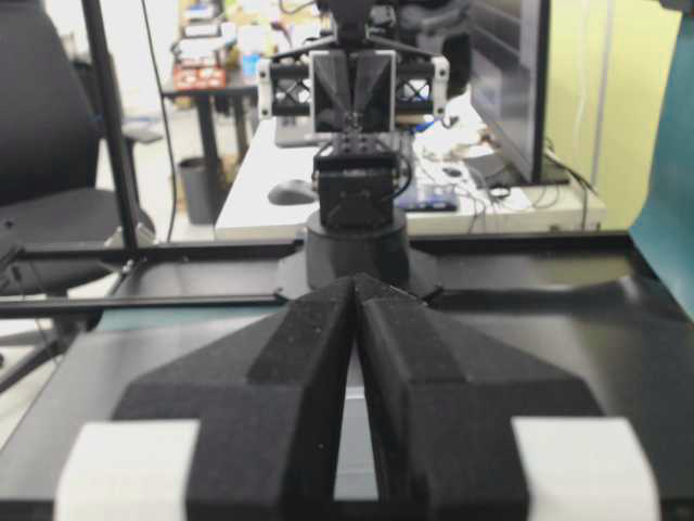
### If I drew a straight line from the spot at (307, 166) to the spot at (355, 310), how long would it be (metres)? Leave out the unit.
1.185

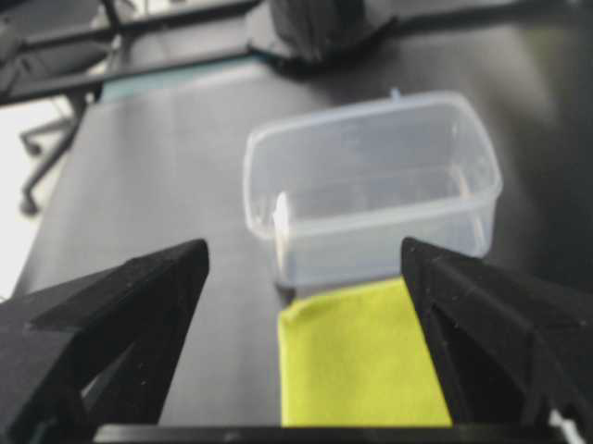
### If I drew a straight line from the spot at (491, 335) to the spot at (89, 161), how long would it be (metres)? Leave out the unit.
0.623

